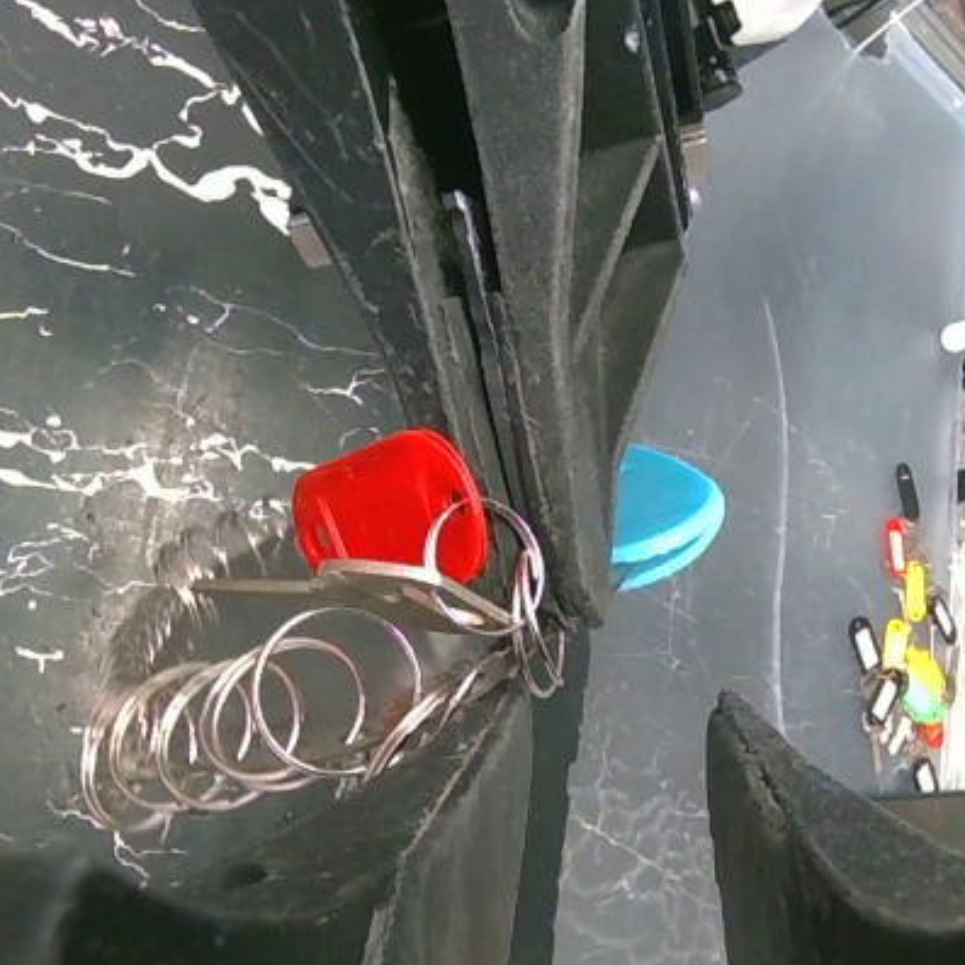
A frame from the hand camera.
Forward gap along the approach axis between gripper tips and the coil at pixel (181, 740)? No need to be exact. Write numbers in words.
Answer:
Twelve centimetres.
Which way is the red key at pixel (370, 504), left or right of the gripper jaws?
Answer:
Left.
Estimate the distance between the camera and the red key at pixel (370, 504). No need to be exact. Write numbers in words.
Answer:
Thirteen centimetres.
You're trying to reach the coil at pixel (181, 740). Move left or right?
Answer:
Left.
